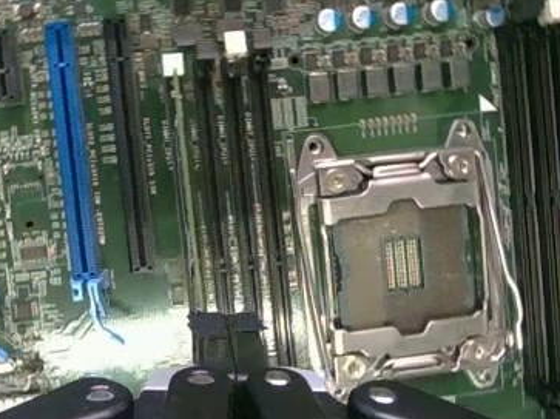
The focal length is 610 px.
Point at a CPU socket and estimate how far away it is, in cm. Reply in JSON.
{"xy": [403, 259], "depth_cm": 22.5}
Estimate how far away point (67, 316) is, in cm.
22.3
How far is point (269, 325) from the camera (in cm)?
22.4
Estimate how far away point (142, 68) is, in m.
0.220
